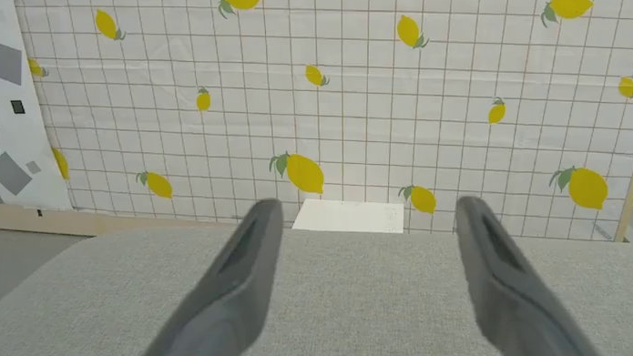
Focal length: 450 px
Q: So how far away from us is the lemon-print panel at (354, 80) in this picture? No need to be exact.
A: It's roughly 89 cm from the lens.
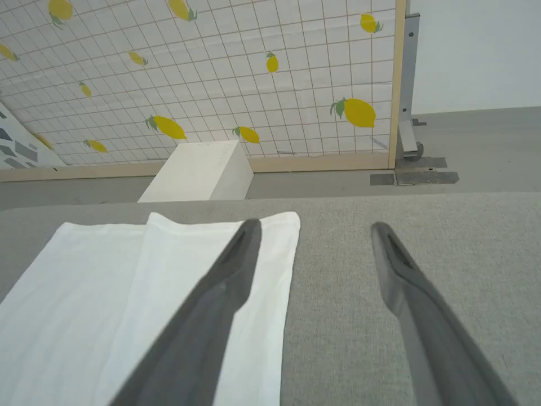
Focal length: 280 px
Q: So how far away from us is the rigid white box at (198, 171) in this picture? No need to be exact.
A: It's roughly 84 cm from the lens.
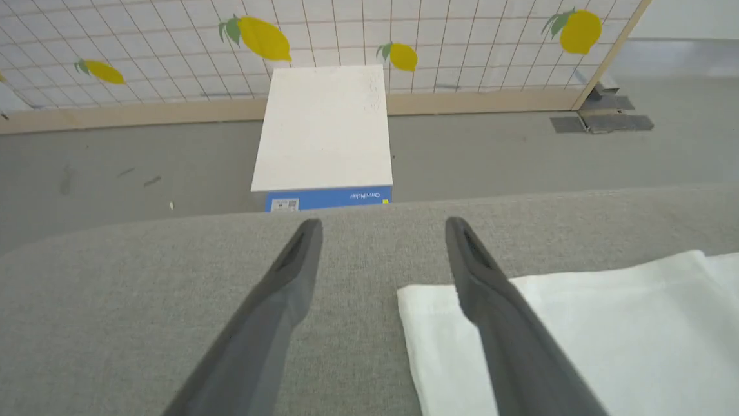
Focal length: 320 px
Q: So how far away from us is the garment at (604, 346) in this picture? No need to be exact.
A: It's roughly 17 cm from the lens.
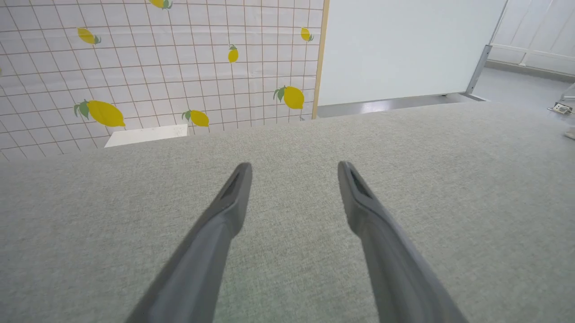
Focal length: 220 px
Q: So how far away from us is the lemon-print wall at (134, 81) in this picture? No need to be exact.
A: It's roughly 63 cm from the lens.
